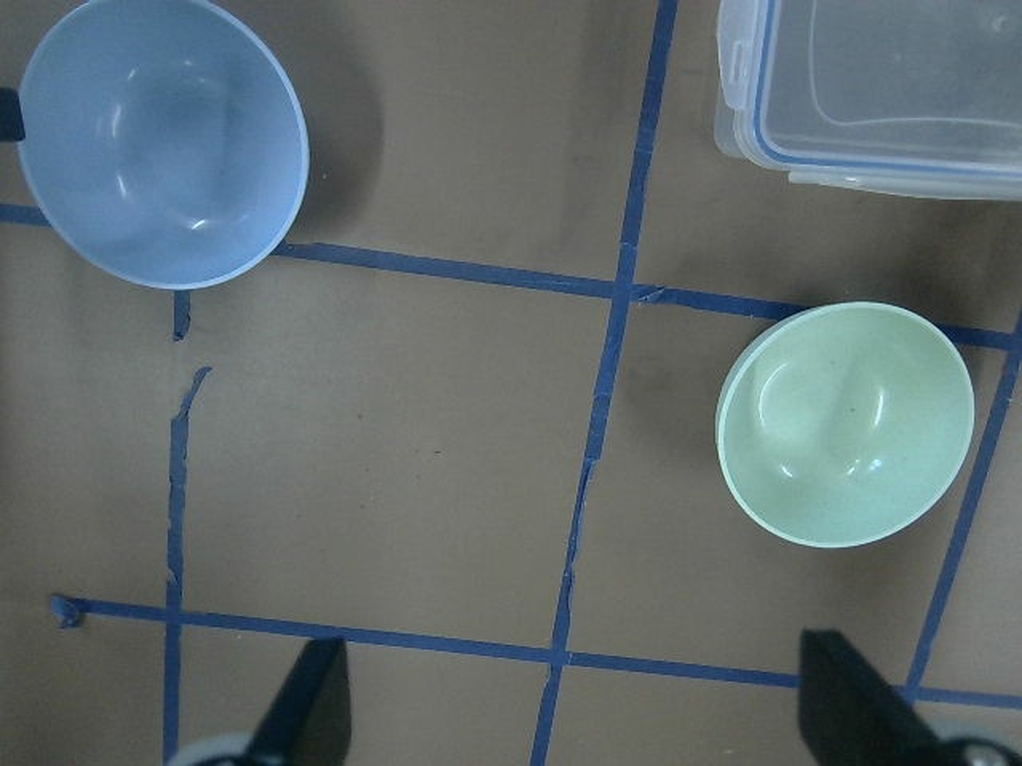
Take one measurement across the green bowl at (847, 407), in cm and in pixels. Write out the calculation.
Actual size ≈ 13.3 cm
Opposite edges: (844, 304), (844, 546)
Apparent size = 546 − 304 = 242 px
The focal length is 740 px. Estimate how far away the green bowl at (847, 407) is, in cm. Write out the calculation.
Distance from the camera = focal length × actual size / apparent size = 740 × 13.3 / 242 = 40.7 cm
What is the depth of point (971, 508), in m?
0.46
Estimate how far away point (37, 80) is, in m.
0.34
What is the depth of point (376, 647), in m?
0.48
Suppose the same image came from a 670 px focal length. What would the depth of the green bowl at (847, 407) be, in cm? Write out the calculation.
Distance from the camera = focal length × actual size / apparent size = 670 × 13.3 / 242 = 36.8 cm
